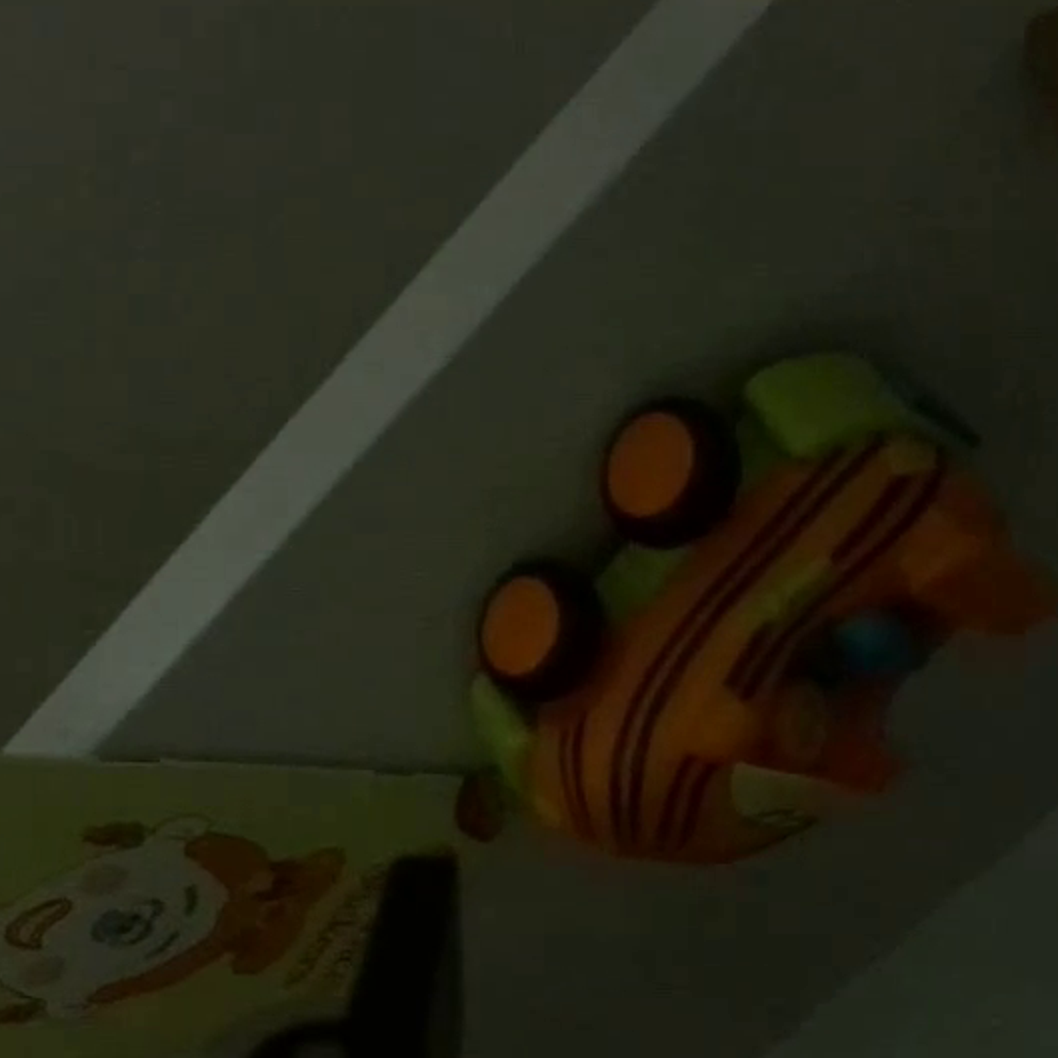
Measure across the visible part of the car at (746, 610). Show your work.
Physical size ≈ 11.7 cm
Opposite edges: (539, 823), (941, 411)
Size in pixels = √((941 - 539)² + (823 - 411)²) = 576 px
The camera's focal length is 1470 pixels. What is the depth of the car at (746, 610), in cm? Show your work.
Distance from the camera = focal length · physical size / size in pixels = 1470 · 11.7 / 576 = 29.9 cm
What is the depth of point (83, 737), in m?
0.280
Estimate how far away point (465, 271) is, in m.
0.252
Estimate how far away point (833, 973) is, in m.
0.596
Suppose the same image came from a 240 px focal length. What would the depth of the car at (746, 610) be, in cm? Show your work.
Distance from the camera = focal length · physical size / size in pixels = 240 · 11.7 / 576 = 4.9 cm
